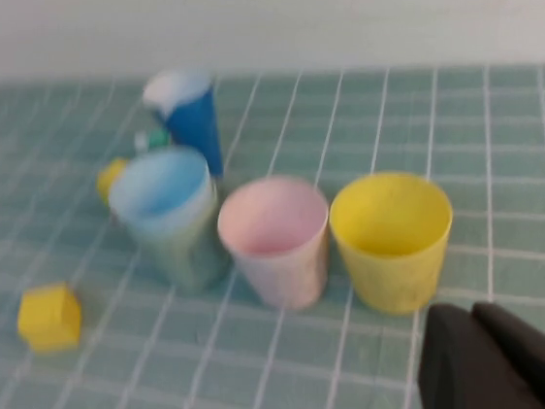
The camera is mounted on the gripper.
Q: In the camera view, does sliding the pink cup seen at [273, 238] toward the yellow cup seen at [393, 238] mean moving it right or left?
A: right
Q: Which side border of the image, left or right, has more space between it and the yellow cup seen at [393, 238]?
A: left
